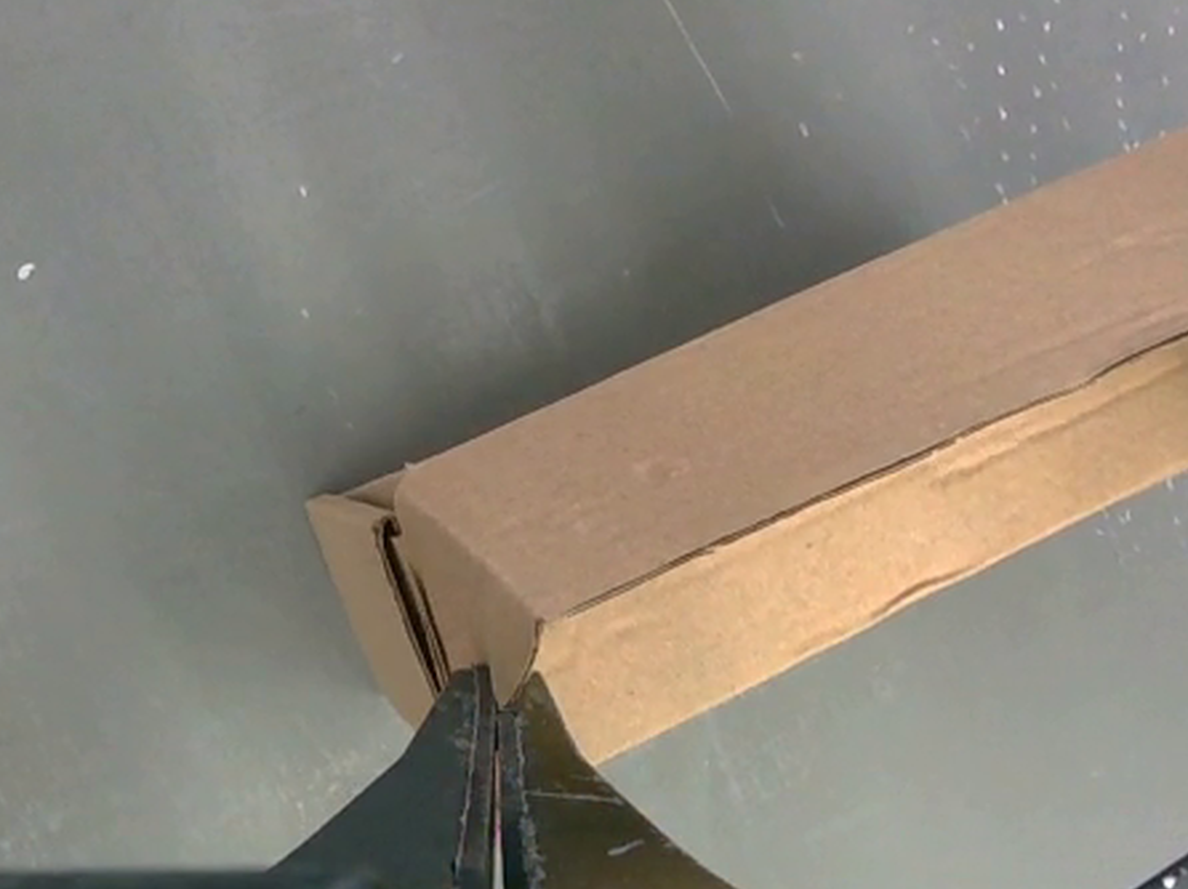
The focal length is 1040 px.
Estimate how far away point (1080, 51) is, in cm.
29.4
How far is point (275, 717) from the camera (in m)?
0.245
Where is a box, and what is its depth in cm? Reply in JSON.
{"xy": [688, 525], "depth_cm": 13.9}
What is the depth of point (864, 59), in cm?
27.5
